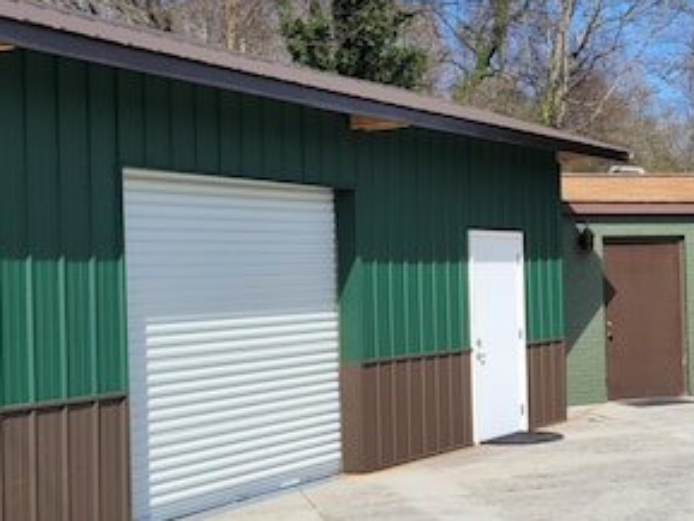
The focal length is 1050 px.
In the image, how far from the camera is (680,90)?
84.4ft

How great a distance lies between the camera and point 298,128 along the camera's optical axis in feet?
25.7

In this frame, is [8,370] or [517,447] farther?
[517,447]

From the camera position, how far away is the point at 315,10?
59.9 ft

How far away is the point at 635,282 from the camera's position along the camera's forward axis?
12.4 meters

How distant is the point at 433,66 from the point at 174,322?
1714 cm

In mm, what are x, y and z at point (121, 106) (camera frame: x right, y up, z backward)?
(-1318, 912, -6558)

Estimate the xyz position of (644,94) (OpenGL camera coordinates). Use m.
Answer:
(7.37, 4.14, -25.47)

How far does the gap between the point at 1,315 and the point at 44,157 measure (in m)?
0.90

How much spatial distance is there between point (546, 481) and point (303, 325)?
220 centimetres

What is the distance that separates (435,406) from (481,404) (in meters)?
0.79

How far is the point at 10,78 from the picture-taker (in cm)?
595

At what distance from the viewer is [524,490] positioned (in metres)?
7.46

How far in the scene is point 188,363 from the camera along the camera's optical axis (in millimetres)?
7205

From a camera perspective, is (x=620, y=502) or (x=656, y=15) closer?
(x=620, y=502)

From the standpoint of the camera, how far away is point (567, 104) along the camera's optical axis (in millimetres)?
24762

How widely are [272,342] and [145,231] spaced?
1455mm

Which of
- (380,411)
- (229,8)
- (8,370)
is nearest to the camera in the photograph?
(8,370)

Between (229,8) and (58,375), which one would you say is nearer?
(58,375)

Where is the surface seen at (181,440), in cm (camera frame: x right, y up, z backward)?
(-107, -118, -713)

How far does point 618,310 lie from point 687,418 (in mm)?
2033

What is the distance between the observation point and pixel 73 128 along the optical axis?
625 cm

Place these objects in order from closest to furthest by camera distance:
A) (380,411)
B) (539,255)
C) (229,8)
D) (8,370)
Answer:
(8,370) → (380,411) → (539,255) → (229,8)
